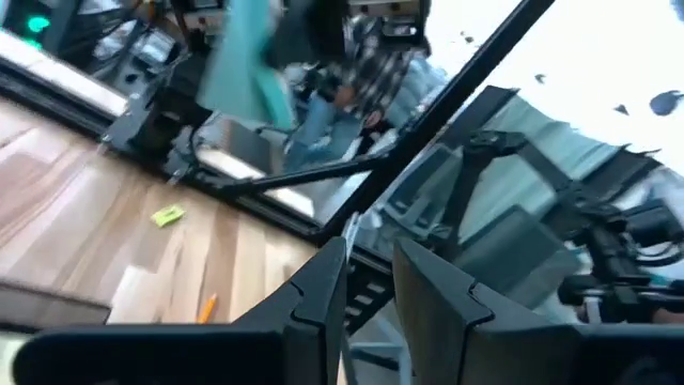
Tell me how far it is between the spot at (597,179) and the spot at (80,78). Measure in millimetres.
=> My estimate is 2413 millimetres.
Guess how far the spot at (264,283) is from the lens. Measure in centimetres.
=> It's 53.0 centimetres away.
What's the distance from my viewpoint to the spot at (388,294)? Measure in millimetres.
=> Around 812 millimetres.
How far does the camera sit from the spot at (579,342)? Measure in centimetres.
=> That's 3.5 centimetres.
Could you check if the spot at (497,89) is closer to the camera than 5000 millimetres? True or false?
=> true
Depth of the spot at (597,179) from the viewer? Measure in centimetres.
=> It's about 201.4 centimetres away.
